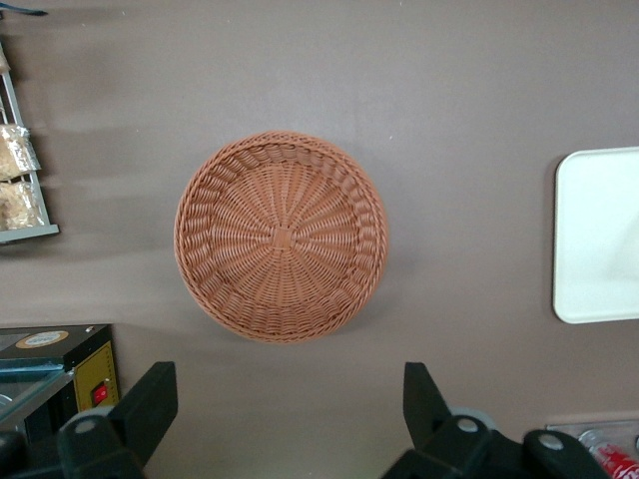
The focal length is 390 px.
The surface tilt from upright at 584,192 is 90 degrees.
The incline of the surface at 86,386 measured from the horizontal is 88 degrees.
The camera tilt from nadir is 8 degrees.
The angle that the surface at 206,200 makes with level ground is 51 degrees.
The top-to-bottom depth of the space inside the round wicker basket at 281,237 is 4.4 cm.
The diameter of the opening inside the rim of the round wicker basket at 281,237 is 27.3 cm.
